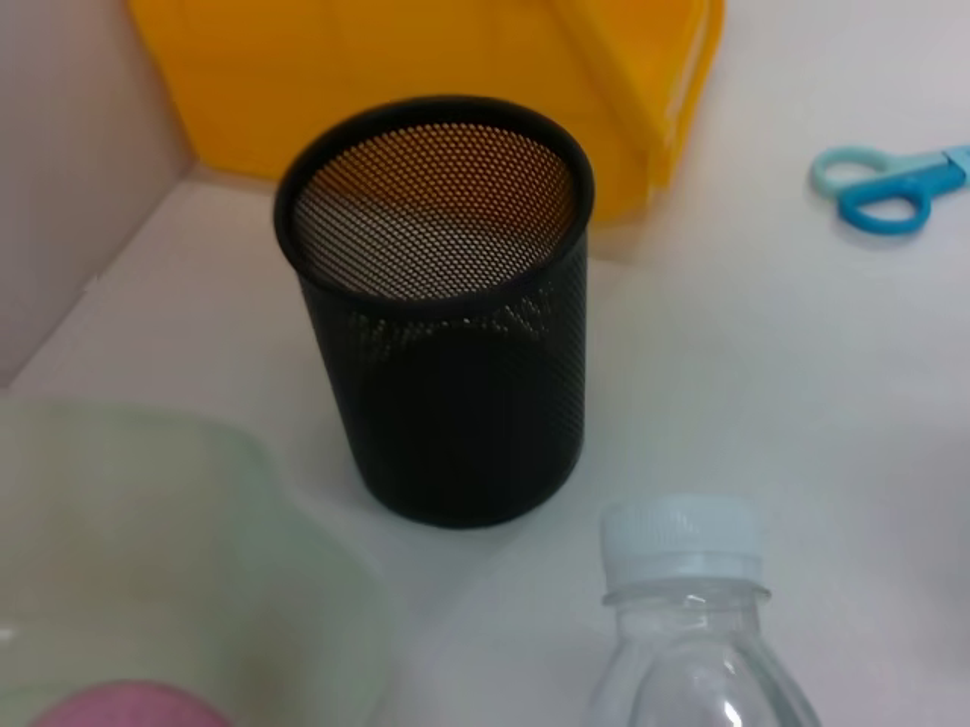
I'd like the real length of the pen holder located at (441, 303), please. (in centimetres) Format: JSON
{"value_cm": 13}

In the real world, how wide is the pen holder located at (441, 303) in centimetres? Format: JSON
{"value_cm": 7}

Say which is more distant from the camera: the scissors located at (887, 185) or the pen holder located at (441, 303). Format: JSON
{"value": "scissors"}

